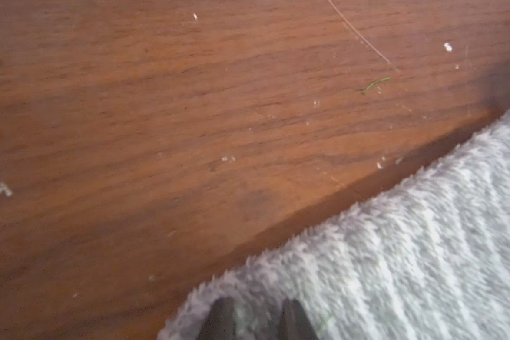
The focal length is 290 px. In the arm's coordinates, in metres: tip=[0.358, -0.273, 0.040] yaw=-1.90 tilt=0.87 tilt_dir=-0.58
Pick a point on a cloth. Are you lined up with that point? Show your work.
Cloth: pixel (495, 270)
Spot straight below the gripper: (253, 294)
Offset right in the picture ≈ 0.101 m
Offset up in the picture ≈ 0.005 m
Picture right, in the arm's axes = (cos(yaw), sin(yaw)) = (cos(-1.90), sin(-1.90)) = (-0.323, -0.946)
Picture up, in the arm's axes = (-sin(yaw), cos(yaw)) = (0.946, -0.323)
Move = offset right × picture right + offset up × picture up = 0.101 × (-0.323, -0.946) + 0.005 × (0.946, -0.323) = (-0.028, -0.097) m
Target = tip + move = (0.358, -0.273) + (-0.028, -0.097) = (0.330, -0.370) m
Distance to move = √((-0.028)² + (-0.097)²) = 0.101 m
Lined up (within 0.02 m)? 0.101 ≥ 0.02, so no
